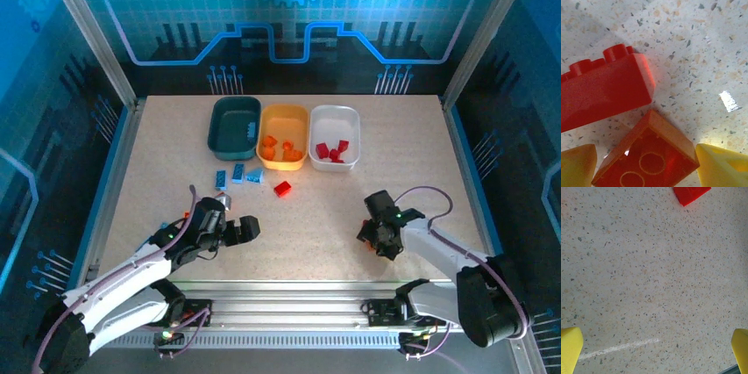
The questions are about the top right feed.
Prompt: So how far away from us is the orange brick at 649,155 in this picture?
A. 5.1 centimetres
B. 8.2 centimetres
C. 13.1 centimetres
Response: B. 8.2 centimetres

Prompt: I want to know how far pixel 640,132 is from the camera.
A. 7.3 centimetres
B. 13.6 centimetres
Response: A. 7.3 centimetres

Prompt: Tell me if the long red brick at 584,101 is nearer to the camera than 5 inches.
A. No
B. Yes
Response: B. Yes

